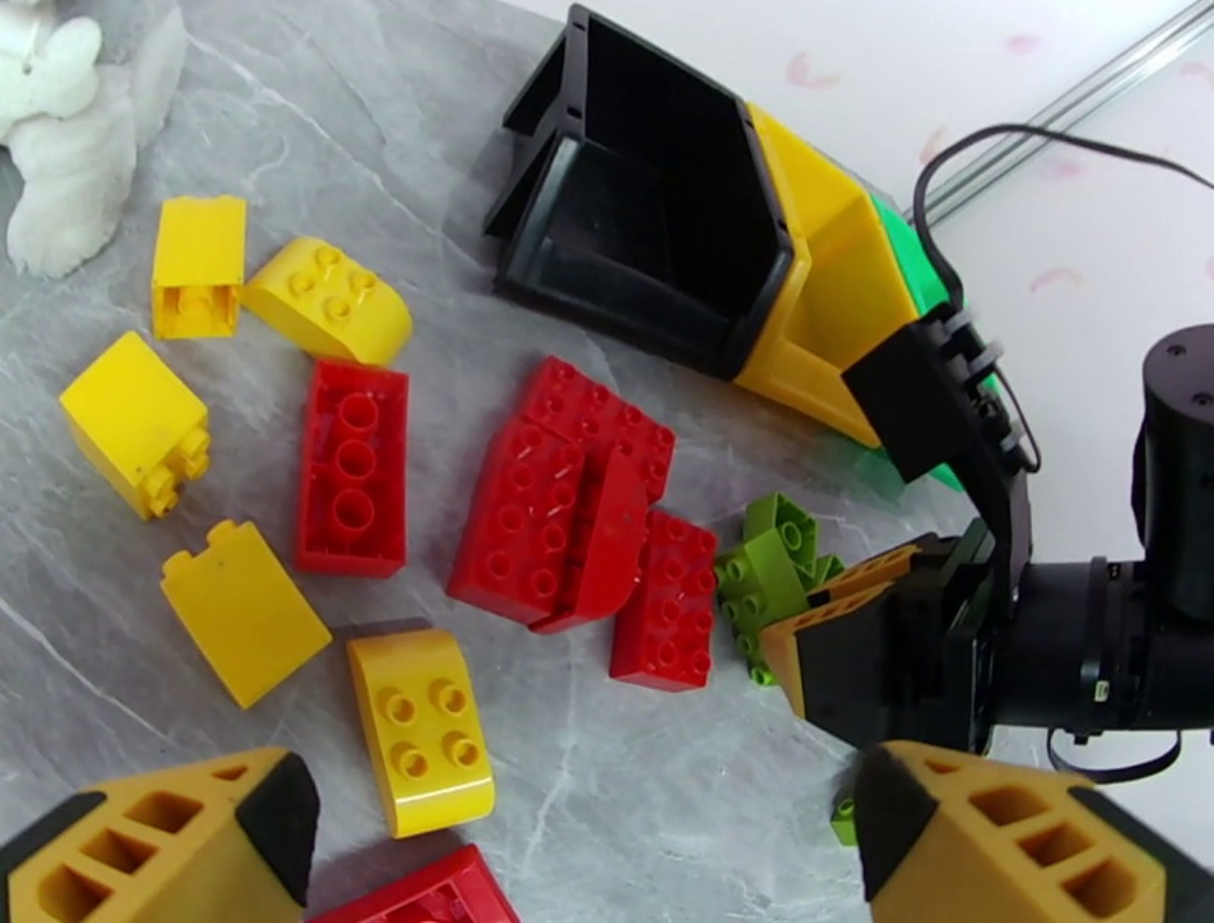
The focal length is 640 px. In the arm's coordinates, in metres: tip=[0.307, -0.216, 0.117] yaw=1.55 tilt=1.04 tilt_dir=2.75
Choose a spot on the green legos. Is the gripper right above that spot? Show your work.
Green legos: pixel (770, 563)
Going straight down, the gripper lands at: (422, 770)
Error right in the picture ≈ 0.133 m
Error up in the picture ≈ 0.081 m
Picture right, in the arm's axes = (cos(yaw), sin(yaw)) = (cos(1.55), sin(1.55)) = (0.021, 1.000)
Picture up, in the arm's axes = (-sin(yaw), cos(yaw)) = (-1.000, 0.021)
Move = error right × picture right + error up × picture up = 0.133 × (0.021, 1.000) + 0.081 × (-1.000, 0.021) = (-0.078, 0.135) m
Target = tip + move = (0.307, -0.216) + (-0.078, 0.135) = (0.229, -0.081) m
Distance to move = √((-0.078)² + 0.135²) = 0.156 m
Lined up (within 0.02 m)? 0.156 ≥ 0.02, so no
